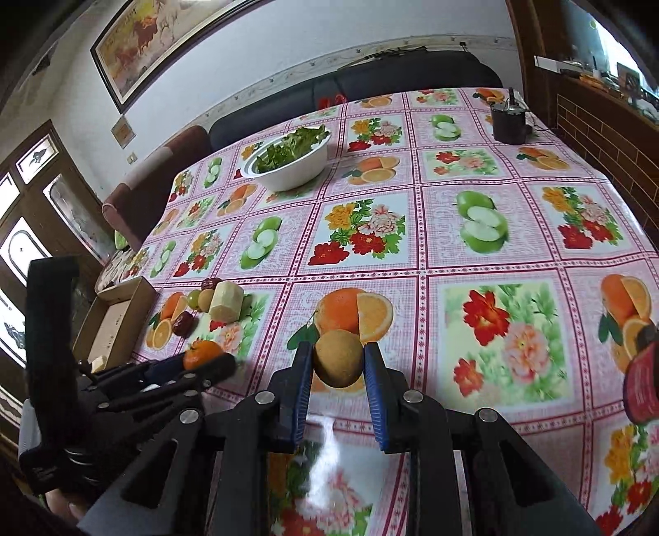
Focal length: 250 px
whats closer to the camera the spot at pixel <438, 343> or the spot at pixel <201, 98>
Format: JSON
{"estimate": "spot at pixel <438, 343>"}
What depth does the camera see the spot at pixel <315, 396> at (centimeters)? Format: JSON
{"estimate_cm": 16.5}
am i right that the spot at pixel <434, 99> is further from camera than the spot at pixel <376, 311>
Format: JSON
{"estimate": true}
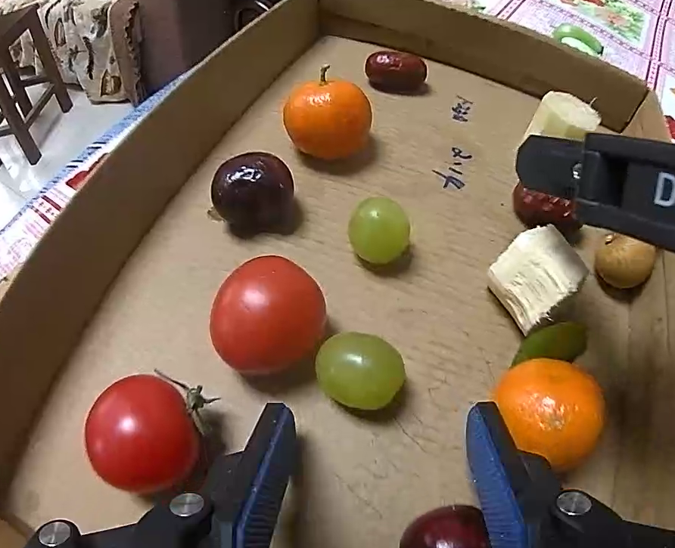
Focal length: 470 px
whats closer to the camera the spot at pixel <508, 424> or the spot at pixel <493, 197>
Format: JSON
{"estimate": "spot at pixel <508, 424>"}
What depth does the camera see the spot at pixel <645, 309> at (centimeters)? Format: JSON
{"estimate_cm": 15.4}
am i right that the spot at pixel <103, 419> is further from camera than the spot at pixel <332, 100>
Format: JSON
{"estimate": false}
